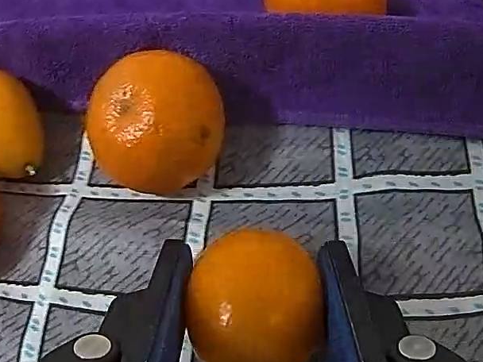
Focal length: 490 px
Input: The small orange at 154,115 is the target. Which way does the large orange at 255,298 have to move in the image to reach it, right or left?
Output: left
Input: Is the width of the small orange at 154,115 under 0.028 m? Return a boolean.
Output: false
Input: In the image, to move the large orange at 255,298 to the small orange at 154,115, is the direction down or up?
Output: up
